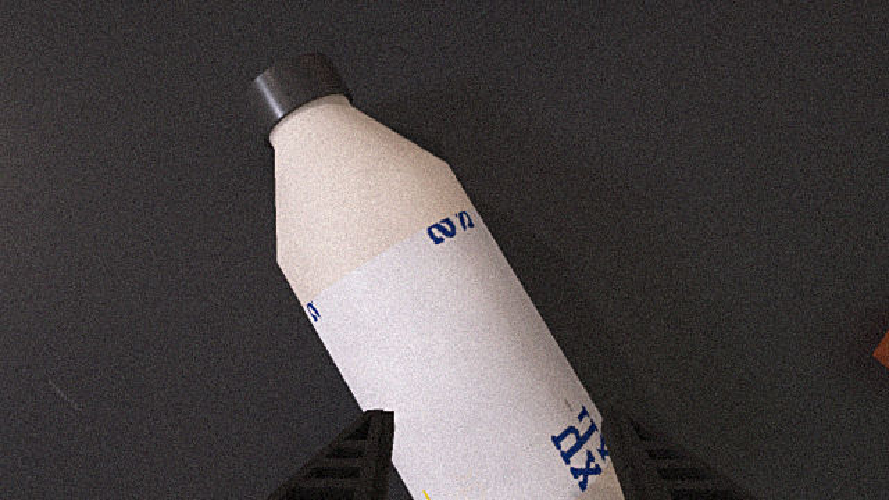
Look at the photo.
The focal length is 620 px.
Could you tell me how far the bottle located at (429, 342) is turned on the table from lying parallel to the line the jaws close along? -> 58 degrees
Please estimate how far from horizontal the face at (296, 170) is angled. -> 45 degrees
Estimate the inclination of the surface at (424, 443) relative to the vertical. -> 47 degrees
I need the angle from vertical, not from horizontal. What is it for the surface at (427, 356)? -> 72 degrees
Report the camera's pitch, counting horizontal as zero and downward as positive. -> 77 degrees
